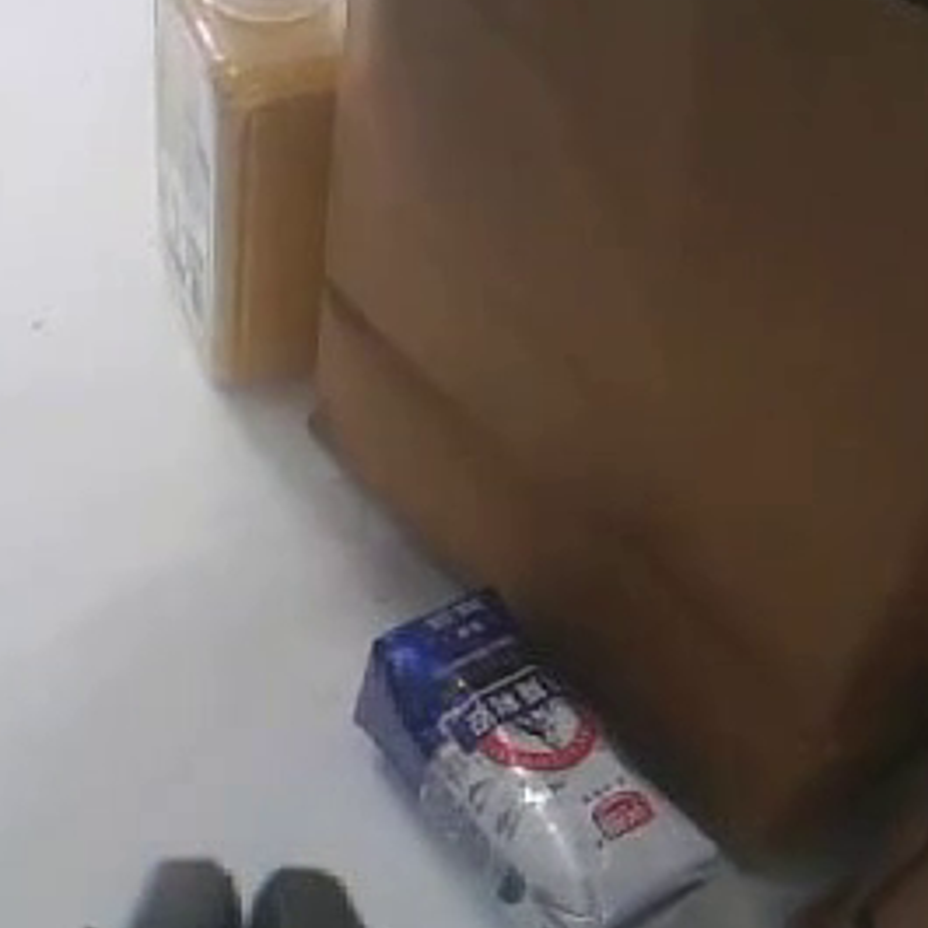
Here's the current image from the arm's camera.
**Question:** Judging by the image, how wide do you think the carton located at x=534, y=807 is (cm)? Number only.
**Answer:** 5.2

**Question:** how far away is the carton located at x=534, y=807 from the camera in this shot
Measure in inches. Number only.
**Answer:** 18.0

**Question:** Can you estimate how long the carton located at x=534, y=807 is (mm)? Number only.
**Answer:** 106

